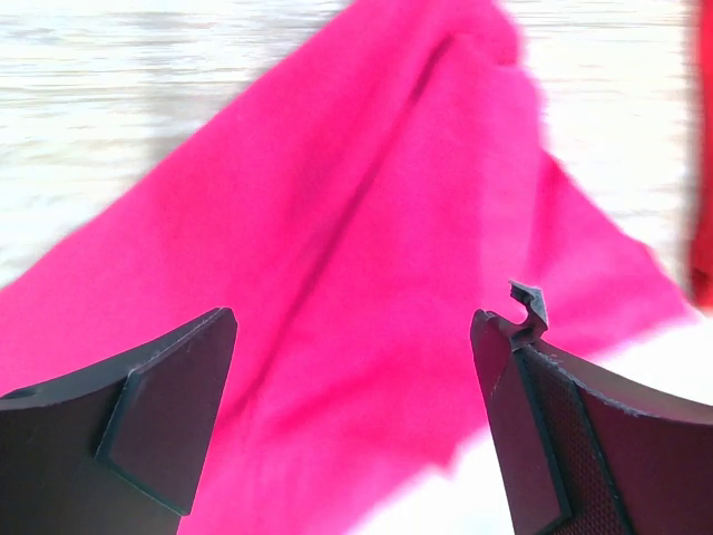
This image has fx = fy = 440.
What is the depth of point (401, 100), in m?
0.21
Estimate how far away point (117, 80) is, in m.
0.19
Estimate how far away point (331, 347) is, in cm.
22.3
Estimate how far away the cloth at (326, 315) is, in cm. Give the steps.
True size ≈ 21.4 cm
Opposite edges: (204, 128), (428, 470)
Apparent size = sqrt((428 - 204)^2 + (470 - 128)^2) = 409 px
Depth = focal length * true size / apparent size = 440 * 21.4 / 409 = 23.0 cm
